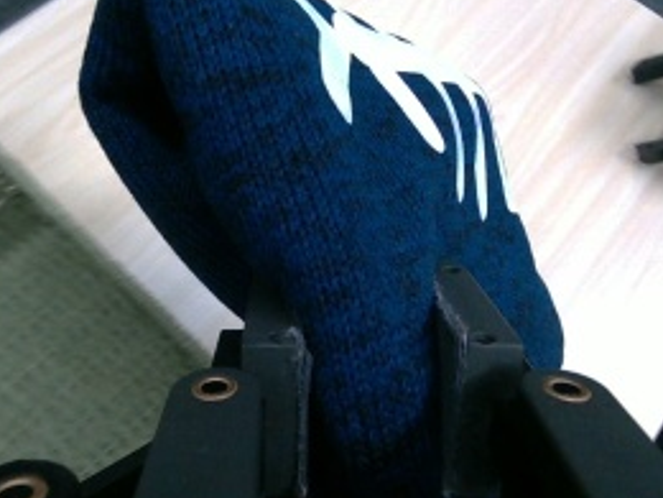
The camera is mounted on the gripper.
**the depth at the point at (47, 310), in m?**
roughly 0.375 m

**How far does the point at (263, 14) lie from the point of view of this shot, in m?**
roughly 0.091 m

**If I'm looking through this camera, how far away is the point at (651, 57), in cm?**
roughly 51.1 cm

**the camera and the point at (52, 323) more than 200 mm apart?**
yes

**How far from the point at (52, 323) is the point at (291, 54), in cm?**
roughly 34.8 cm

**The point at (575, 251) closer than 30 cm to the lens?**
no

